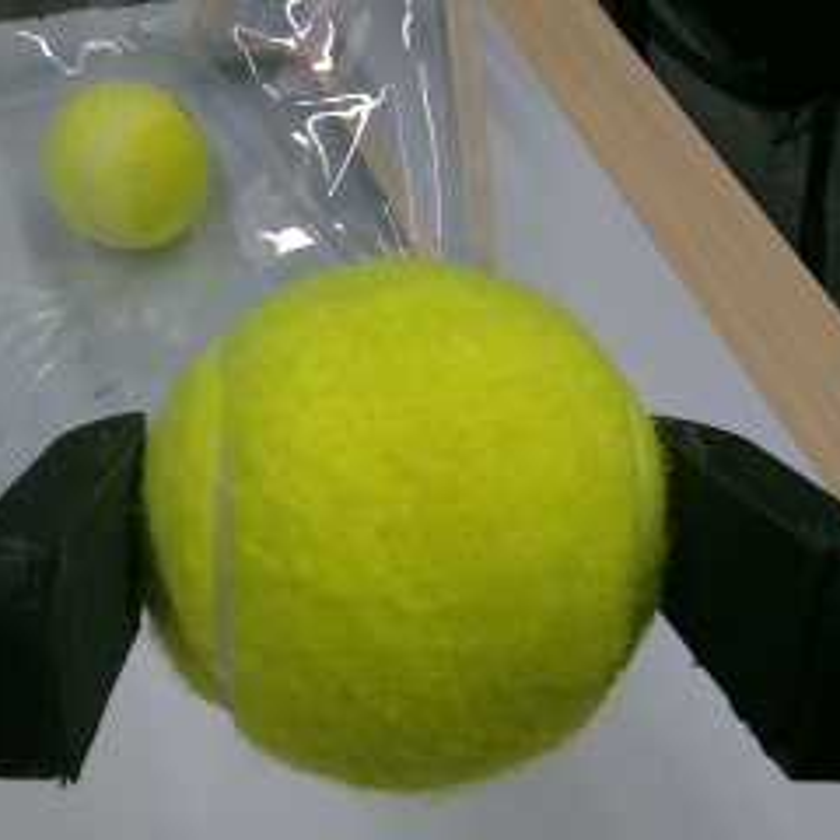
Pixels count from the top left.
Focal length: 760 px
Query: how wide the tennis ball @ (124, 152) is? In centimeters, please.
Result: Something like 6.3 cm.
